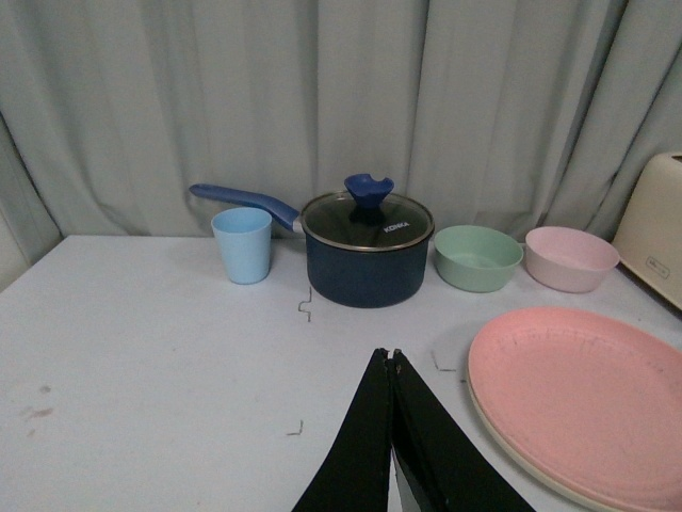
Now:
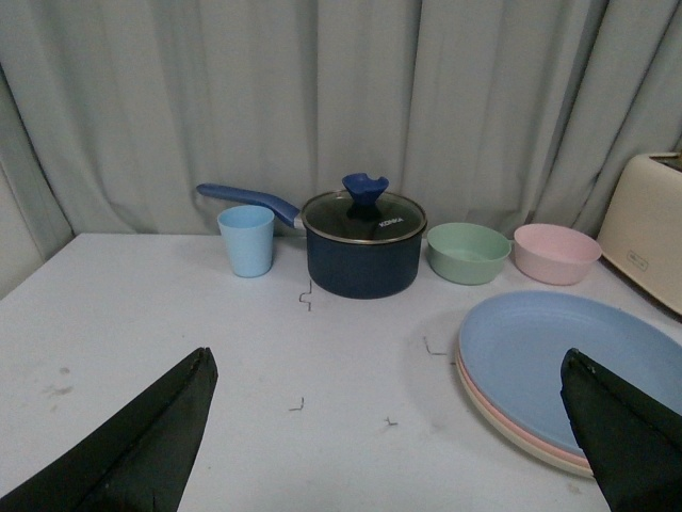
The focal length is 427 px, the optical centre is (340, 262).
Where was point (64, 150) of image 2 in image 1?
[48, 149]
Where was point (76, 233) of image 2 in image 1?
[64, 234]
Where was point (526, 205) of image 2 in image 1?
[539, 206]
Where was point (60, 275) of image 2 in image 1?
[45, 281]
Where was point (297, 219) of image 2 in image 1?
[296, 222]
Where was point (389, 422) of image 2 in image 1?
hidden
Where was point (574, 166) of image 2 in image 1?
[590, 167]
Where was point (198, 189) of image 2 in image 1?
[192, 190]
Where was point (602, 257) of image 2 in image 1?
[620, 264]
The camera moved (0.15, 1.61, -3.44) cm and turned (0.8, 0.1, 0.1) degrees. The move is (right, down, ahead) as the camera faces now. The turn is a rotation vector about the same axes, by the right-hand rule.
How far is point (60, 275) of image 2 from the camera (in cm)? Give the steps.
Match in image 1: (45, 281)
Lens distortion: small
Corrected for the turn = (45, 281) rotated by (-0.8, -0.1, -0.1) degrees = (44, 288)
Disparity in x = 44 − 60 = -16 px
Pixels from centre = 44 − 340 = -296 px
Depth = (focal length × move right − pixels from centre × move ahead) ÷ disparity = (427 × 0.15 − (-296) × (-3.44)) ÷ (-16) = (64.05 − 1018.24) ÷ (-16) = -954.19 ÷ (-16) = 59.6 cm
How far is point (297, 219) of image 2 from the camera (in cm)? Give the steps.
Match in image 1: (296, 222)
Lens distortion: small
Corrected for the turn = (296, 222) rotated by (-0.8, -0.1, -0.1) degrees = (295, 228)
Disparity in y = 228 − 219 = 9 px, too small to triangulate
Depth ≈ 59.6 cm
